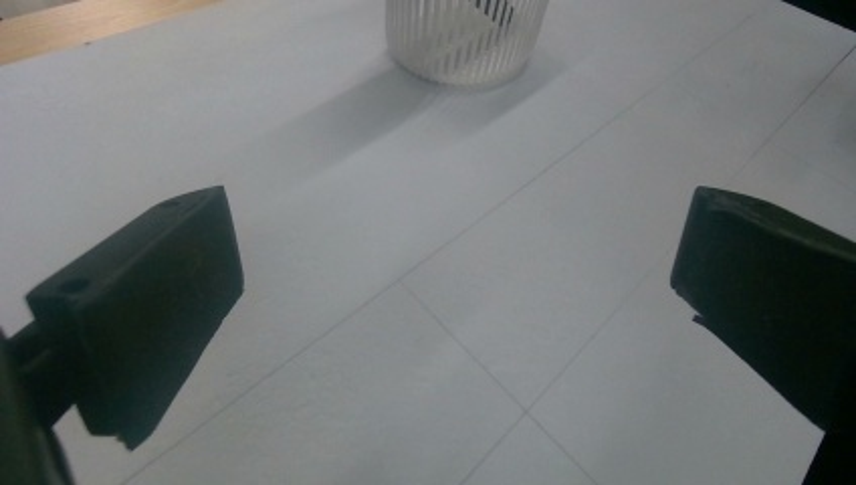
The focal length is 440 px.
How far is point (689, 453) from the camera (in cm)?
20.6
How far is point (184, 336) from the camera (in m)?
0.071
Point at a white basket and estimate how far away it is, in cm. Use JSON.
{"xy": [461, 41], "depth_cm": 30.1}
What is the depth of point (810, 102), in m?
0.379
